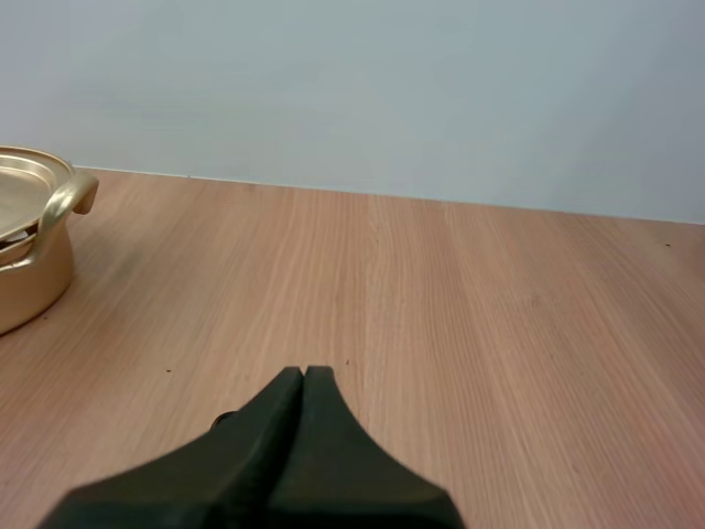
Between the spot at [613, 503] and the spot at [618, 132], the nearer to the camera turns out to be the spot at [613, 503].
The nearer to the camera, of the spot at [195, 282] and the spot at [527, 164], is the spot at [195, 282].
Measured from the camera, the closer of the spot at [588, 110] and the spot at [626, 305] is the spot at [626, 305].
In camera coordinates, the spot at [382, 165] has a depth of 18.2 inches.
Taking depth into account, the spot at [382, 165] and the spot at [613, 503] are 13.9 inches apart.
